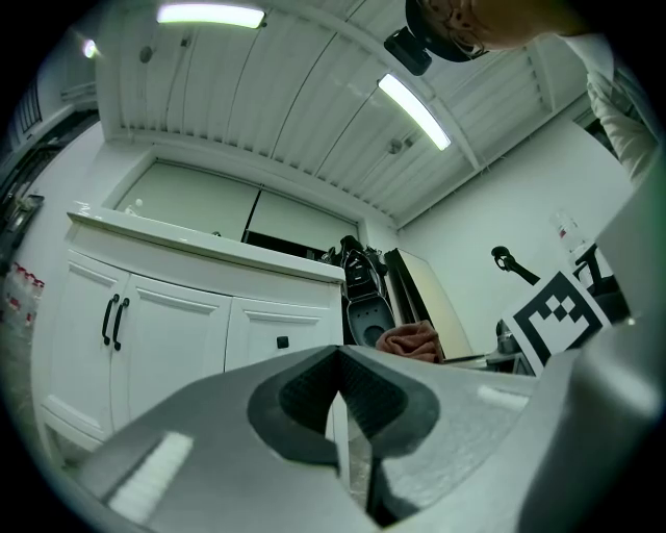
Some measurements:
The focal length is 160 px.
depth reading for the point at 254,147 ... 1.76 m
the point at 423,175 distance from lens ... 2.11 m
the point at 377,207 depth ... 2.80 m
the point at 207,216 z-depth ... 1.49 m
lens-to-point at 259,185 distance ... 2.01 m
